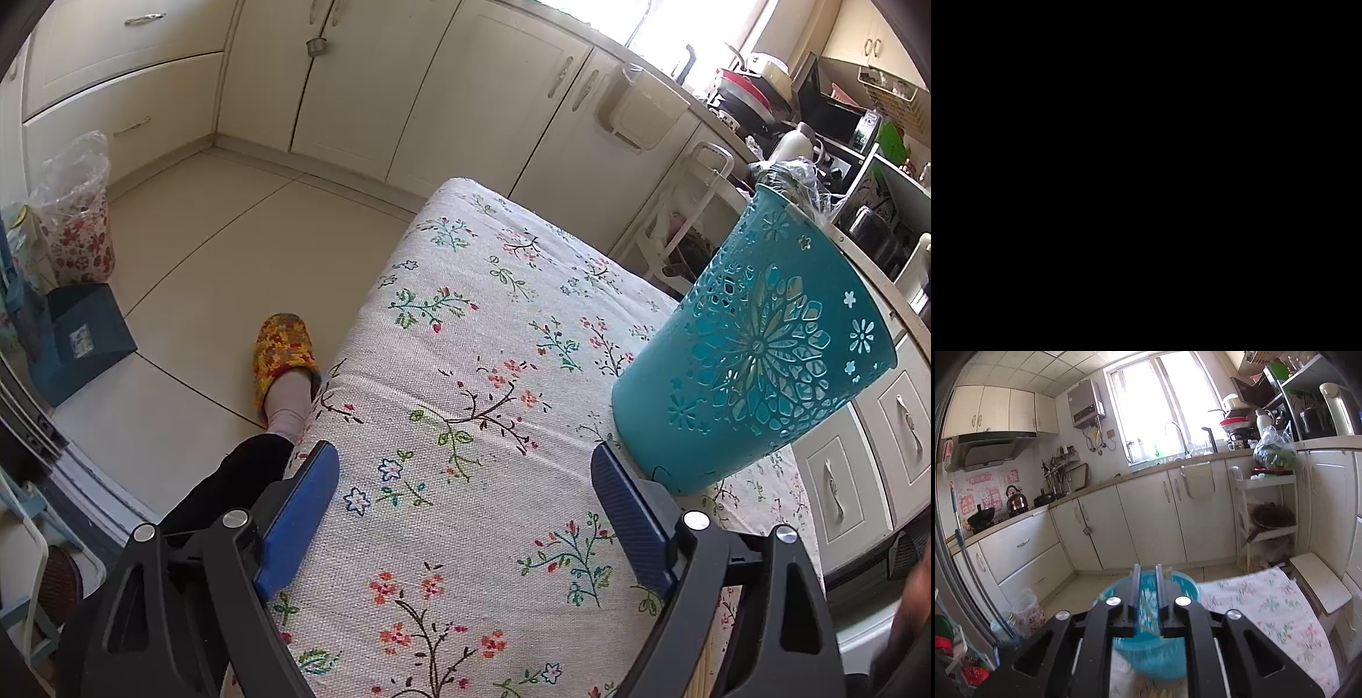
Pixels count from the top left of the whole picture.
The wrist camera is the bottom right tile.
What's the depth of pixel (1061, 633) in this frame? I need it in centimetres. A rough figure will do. approx. 5 cm
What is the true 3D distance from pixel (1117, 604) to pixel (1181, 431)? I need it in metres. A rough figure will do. approx. 1.65 m
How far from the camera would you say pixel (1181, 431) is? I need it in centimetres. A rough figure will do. approx. 136 cm
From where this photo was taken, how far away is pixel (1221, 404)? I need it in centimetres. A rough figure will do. approx. 118 cm
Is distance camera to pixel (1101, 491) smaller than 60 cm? no
